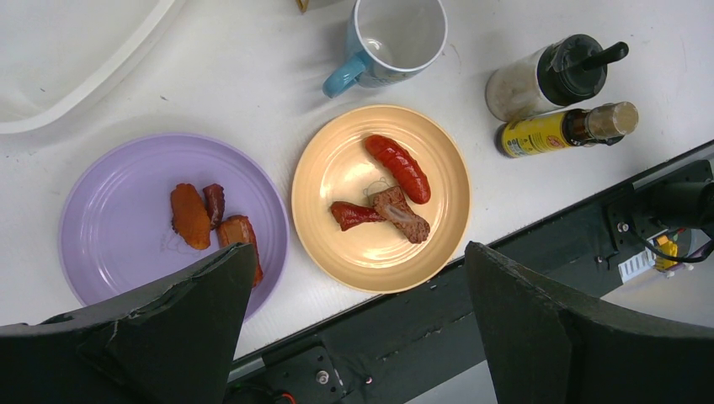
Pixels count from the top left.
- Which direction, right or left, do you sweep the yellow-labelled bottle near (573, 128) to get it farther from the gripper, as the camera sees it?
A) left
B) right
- B) right
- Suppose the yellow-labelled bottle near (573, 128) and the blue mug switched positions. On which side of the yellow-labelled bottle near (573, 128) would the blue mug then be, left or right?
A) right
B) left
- A) right
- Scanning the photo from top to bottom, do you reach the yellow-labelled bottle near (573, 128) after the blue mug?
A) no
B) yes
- B) yes
